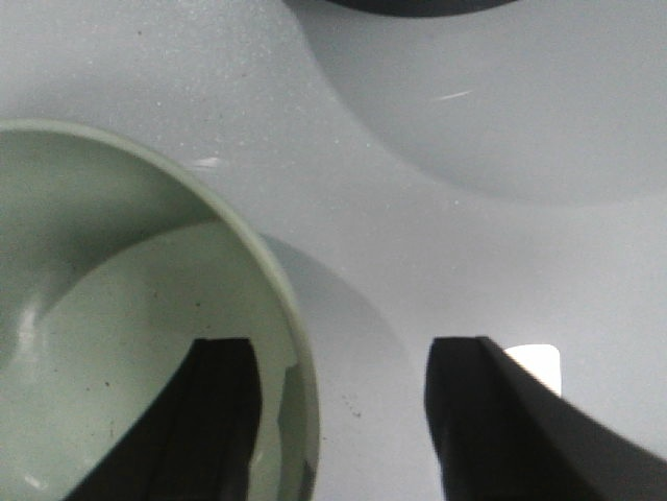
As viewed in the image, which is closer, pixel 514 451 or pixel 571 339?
pixel 514 451

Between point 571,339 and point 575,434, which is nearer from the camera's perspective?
point 575,434

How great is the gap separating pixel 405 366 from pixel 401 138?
2.98 inches

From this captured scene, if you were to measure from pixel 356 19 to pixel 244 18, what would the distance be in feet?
0.123

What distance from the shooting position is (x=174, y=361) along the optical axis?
179 millimetres

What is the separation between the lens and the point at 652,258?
6.35 inches

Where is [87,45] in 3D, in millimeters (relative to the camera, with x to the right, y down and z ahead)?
(-84, -66, 179)

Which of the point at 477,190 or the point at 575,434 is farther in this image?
the point at 477,190

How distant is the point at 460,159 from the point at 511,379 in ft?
0.309

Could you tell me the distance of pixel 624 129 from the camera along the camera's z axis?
160mm

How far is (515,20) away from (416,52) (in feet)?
0.104

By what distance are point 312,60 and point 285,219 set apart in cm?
5.3

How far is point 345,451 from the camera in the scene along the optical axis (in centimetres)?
17.6

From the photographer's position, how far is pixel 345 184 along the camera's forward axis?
17.1 centimetres

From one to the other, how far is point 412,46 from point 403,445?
0.131 meters

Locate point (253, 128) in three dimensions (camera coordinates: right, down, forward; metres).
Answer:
(-0.026, -0.037, 0.173)

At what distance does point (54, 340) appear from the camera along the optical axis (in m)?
0.185

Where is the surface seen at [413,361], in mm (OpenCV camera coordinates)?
(28, 41, 171)

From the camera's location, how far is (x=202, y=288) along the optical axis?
173 mm

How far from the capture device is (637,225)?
161mm

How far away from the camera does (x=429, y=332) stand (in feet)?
0.559
